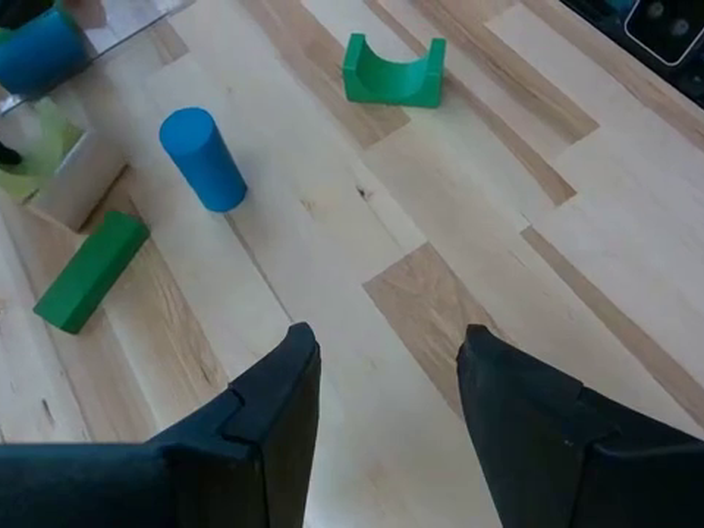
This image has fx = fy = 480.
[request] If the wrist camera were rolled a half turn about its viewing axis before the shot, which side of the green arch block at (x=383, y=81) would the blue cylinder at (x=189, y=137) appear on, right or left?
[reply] right
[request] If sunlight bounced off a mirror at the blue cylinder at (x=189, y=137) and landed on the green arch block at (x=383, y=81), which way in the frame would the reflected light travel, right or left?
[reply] right
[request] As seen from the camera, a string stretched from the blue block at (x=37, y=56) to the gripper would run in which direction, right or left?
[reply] right
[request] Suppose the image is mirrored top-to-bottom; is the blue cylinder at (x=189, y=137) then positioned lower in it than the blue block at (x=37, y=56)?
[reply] no
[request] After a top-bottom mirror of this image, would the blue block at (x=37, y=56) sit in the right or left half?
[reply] left
